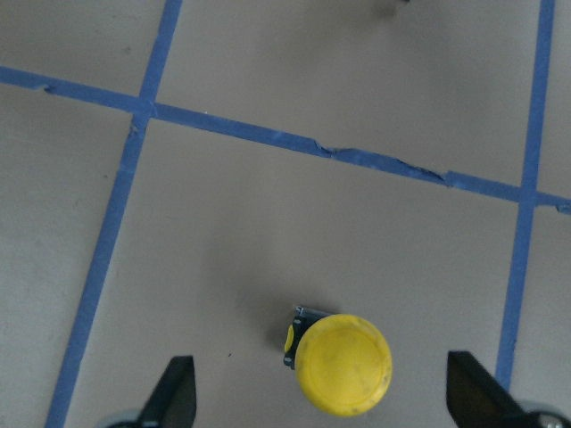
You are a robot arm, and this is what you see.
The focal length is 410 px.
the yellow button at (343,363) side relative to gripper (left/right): Right.
